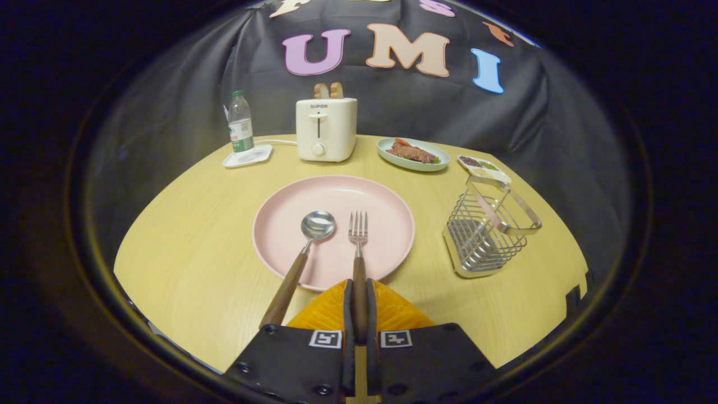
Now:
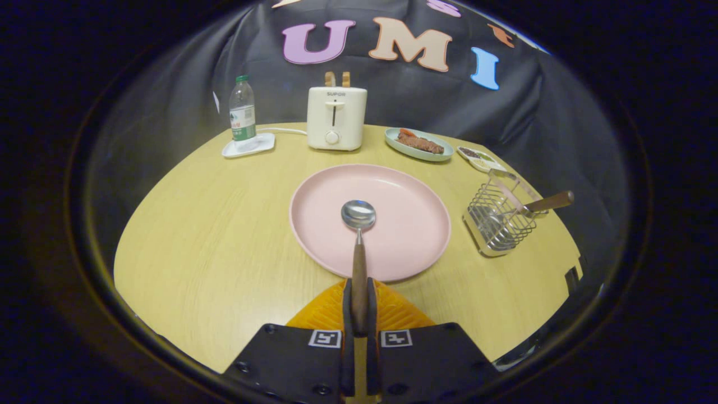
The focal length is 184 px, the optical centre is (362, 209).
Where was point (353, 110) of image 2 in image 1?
[338, 122]
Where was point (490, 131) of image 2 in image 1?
[497, 137]
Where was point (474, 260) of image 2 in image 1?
[445, 281]
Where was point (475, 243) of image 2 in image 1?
[451, 262]
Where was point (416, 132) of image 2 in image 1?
[412, 141]
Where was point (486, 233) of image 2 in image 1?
[463, 251]
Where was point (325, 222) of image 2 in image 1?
[289, 231]
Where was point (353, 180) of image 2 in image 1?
[328, 191]
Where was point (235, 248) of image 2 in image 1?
[213, 248]
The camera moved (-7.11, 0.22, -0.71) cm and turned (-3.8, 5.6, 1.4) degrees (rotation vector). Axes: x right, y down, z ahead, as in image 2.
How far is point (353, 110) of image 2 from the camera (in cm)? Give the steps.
Same point in image 1: (338, 122)
Lens distortion: too large to triangulate
Estimated depth: about 31.4 cm
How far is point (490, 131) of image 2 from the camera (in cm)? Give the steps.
Same point in image 1: (497, 137)
Lens distortion: too large to triangulate
Estimated depth: about 69.1 cm
